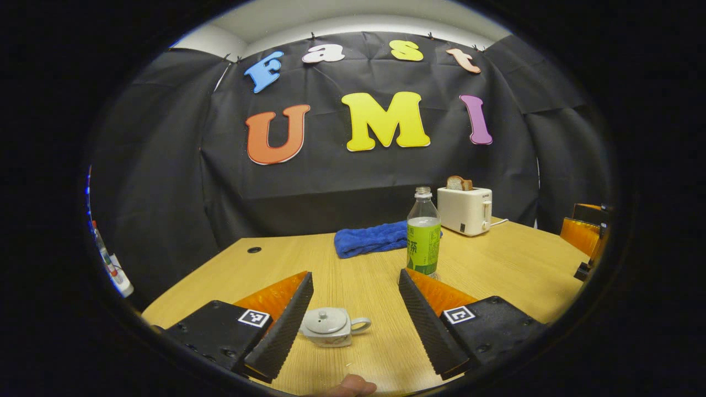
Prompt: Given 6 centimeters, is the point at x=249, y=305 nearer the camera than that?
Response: No

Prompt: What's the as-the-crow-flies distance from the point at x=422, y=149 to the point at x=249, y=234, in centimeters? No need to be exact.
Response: About 85 centimeters.

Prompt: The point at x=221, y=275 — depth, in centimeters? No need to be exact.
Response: The camera is 34 centimeters from the point at x=221, y=275.

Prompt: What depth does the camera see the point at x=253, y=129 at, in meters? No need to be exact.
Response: 0.64 meters from the camera.

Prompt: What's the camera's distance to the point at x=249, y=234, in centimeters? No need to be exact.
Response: About 69 centimeters.

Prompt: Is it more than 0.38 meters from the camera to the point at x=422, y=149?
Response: Yes

